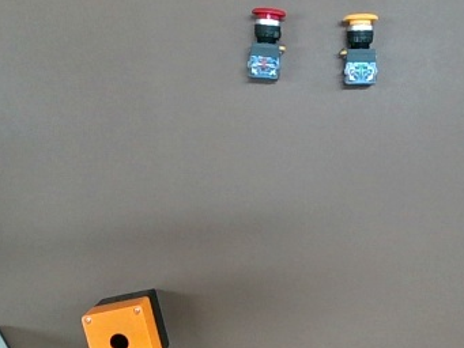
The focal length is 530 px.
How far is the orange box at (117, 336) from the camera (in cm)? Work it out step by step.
Real size ≈ 8.7 cm
Edges: (88, 344), (164, 325)
Size in pixels = √((164 − 88)² + (344 − 325)²) = 78 px
Distance from the camera = focal length × real size / size in pixels = 530 × 8.7 / 78 = 59.1 cm
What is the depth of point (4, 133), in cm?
63.2
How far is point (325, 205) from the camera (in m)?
0.63
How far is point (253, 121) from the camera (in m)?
0.62
